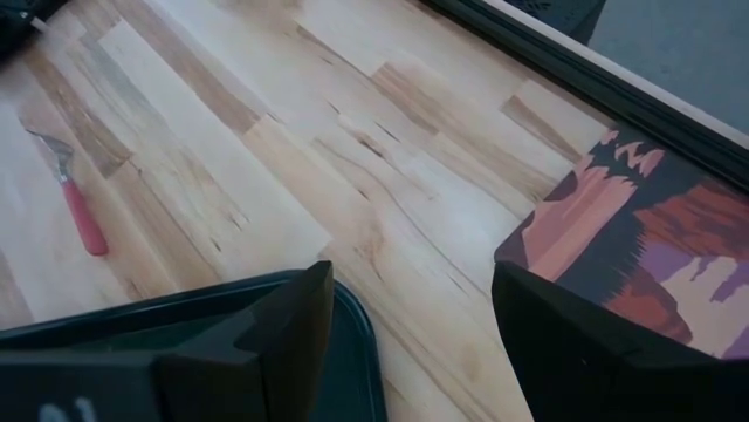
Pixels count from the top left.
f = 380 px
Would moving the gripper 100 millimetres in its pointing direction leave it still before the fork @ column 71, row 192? yes
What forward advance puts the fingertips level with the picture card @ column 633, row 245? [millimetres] 153 millimetres
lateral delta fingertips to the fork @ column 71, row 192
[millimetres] 338 millimetres to the left
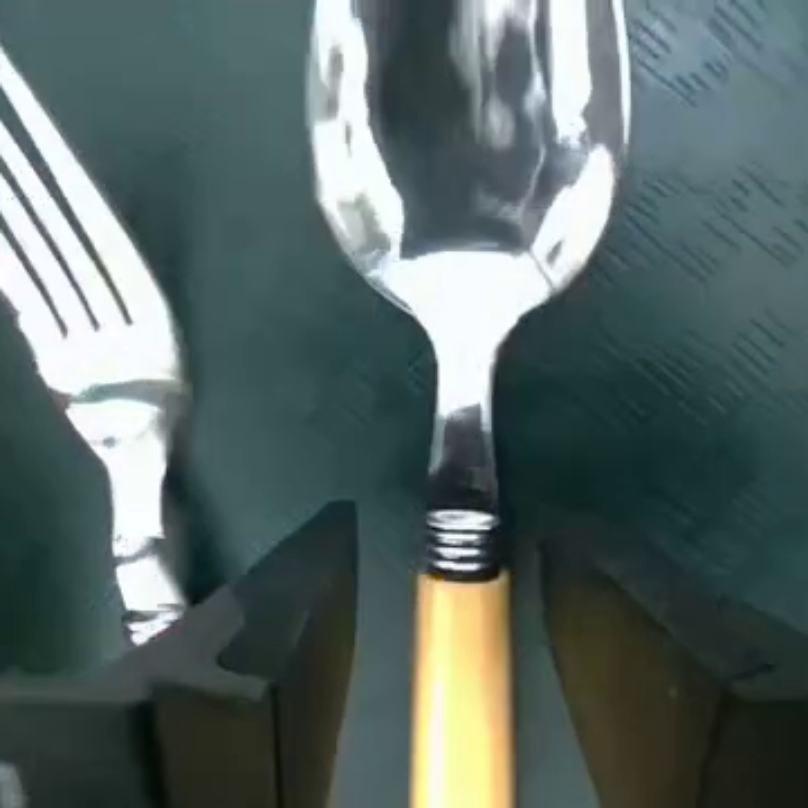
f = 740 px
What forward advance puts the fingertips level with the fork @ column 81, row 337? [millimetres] 25 millimetres
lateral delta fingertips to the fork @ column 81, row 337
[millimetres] 62 millimetres to the left
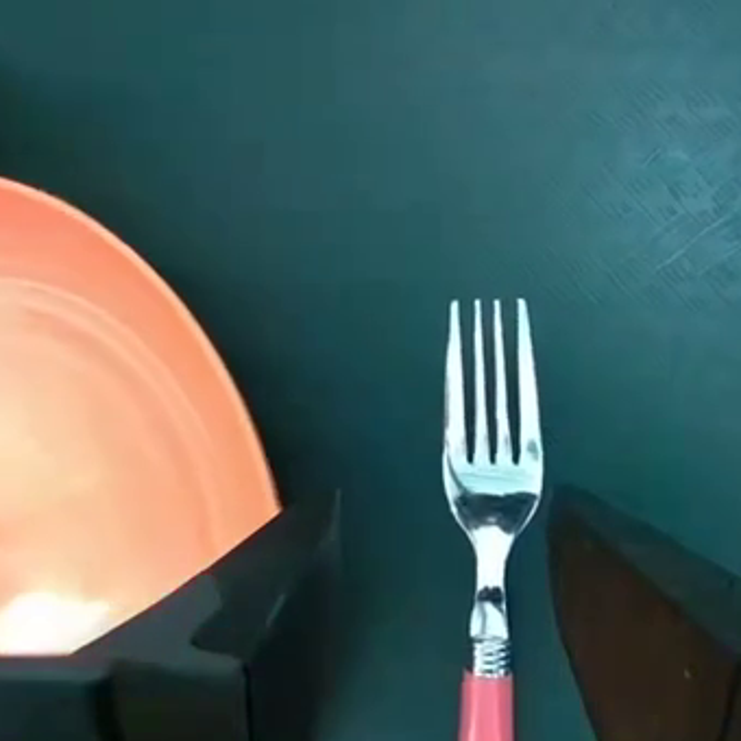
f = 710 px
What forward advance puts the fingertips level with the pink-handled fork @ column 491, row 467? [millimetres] 81 millimetres
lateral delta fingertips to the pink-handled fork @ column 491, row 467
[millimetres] 20 millimetres to the right
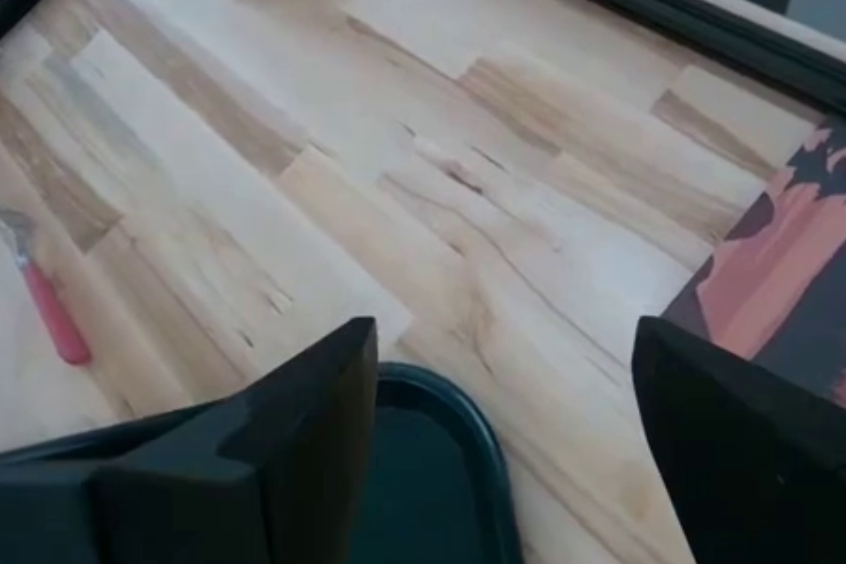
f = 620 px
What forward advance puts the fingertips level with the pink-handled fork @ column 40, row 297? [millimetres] 298 millimetres
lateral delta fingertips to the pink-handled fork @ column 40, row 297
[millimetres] 305 millimetres to the left
